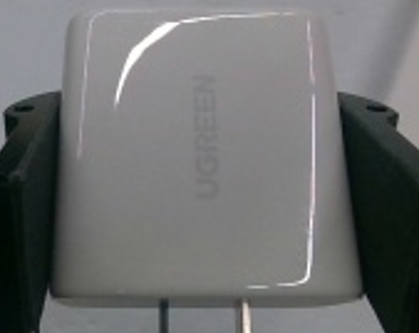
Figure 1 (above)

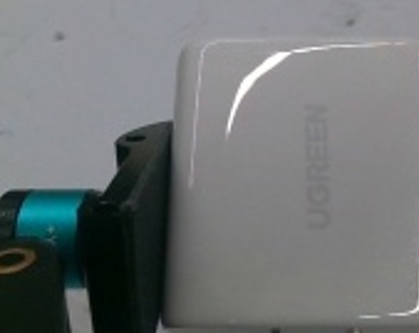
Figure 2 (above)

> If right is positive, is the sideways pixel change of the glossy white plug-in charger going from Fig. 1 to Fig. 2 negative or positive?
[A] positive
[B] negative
A
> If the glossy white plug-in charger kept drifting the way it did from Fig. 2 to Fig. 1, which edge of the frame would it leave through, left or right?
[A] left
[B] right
A
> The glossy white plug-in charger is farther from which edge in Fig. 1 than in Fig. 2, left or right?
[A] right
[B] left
A
